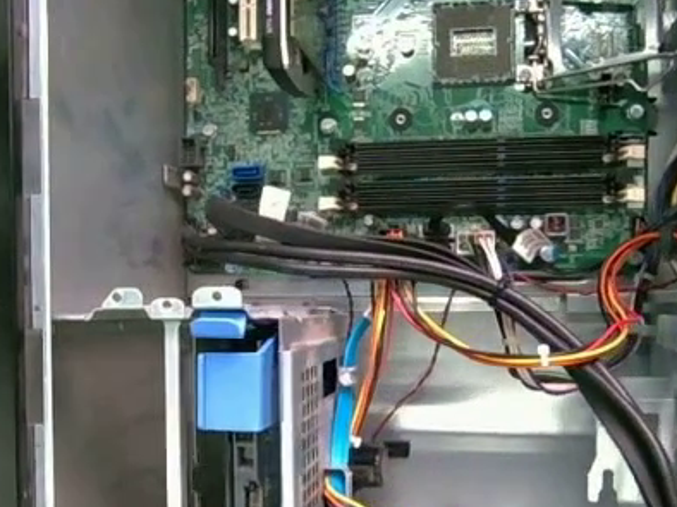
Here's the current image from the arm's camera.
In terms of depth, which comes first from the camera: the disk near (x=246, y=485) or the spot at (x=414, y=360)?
the disk near (x=246, y=485)

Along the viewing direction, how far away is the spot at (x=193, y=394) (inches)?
9.4 inches

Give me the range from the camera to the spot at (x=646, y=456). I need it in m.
0.227 meters

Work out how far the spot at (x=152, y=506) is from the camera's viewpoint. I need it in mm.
334 millimeters

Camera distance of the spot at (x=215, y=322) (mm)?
224 millimeters

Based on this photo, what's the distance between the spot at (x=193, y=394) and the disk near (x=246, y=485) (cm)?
3.7 centimeters

